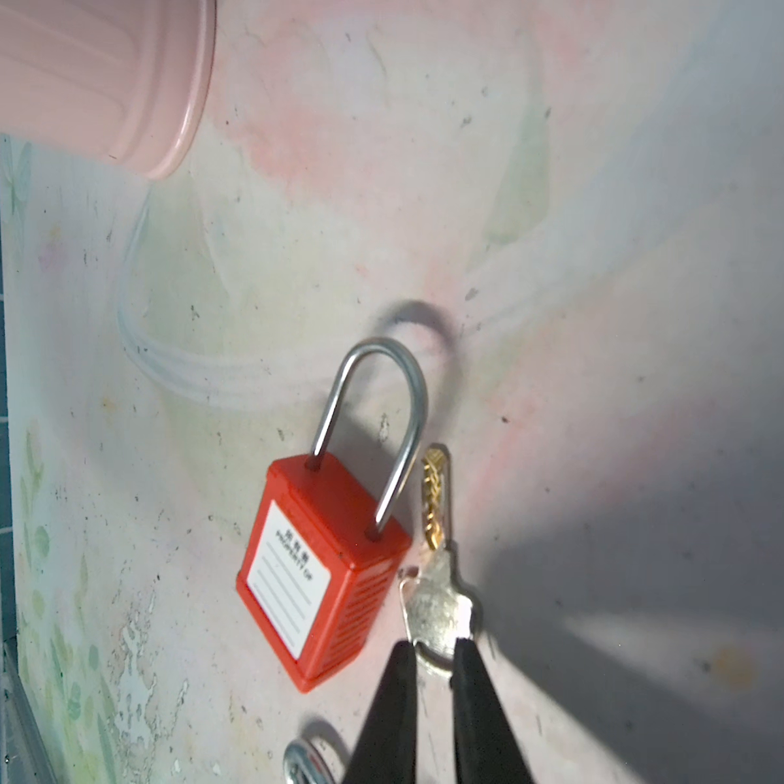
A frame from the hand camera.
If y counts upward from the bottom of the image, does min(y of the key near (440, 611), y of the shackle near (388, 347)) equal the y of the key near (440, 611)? Yes.
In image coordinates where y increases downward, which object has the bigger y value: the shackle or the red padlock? The red padlock.
